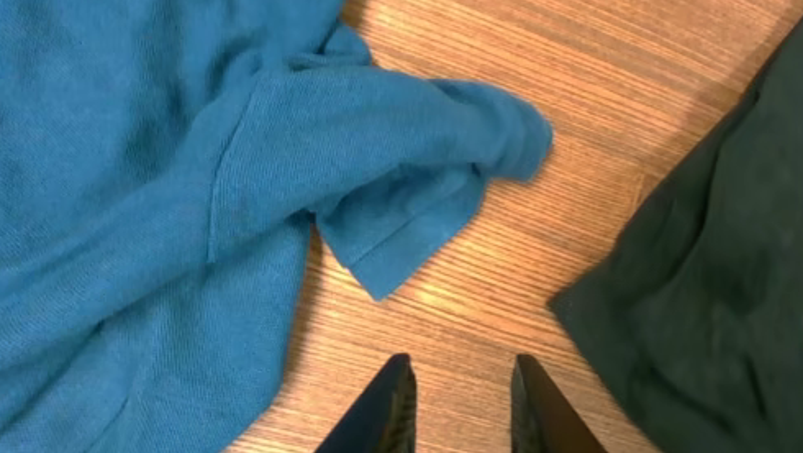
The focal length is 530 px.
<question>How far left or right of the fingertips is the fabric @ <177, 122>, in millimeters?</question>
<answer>Left 111 millimeters.</answer>
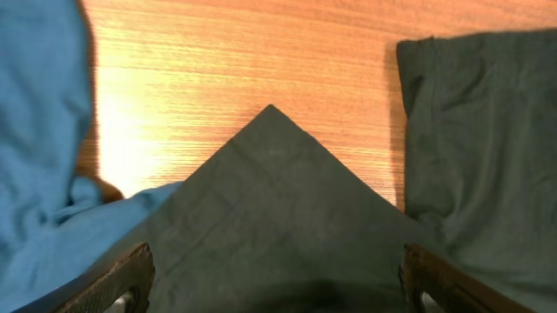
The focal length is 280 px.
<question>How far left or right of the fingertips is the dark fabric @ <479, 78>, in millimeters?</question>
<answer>Right 230 millimeters.</answer>
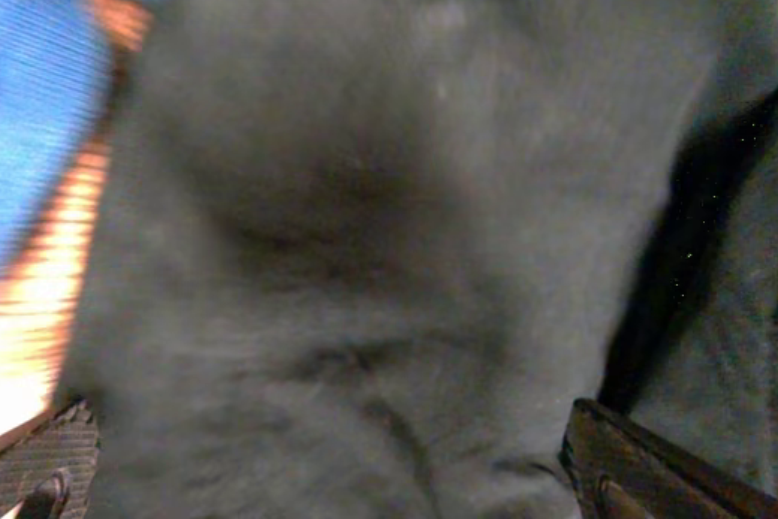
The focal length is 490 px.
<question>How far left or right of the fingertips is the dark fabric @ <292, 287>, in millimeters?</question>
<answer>Left 12 millimeters.</answer>
